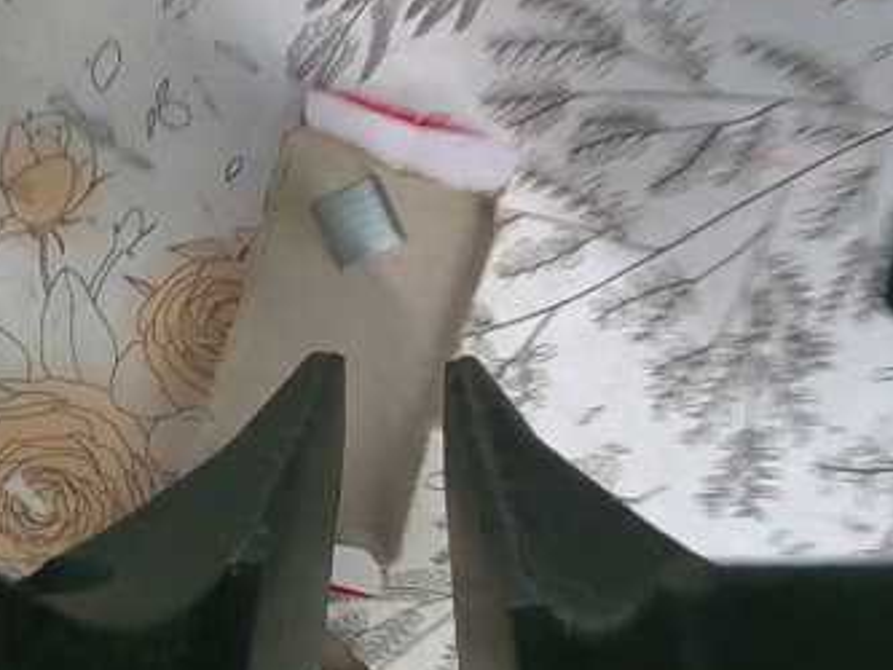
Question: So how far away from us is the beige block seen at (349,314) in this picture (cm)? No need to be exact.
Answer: 18 cm

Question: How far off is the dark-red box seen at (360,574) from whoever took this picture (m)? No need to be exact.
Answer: 0.18 m

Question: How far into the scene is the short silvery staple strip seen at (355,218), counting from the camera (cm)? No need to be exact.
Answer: 18 cm

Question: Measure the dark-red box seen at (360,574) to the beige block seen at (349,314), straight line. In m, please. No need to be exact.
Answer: 0.05 m

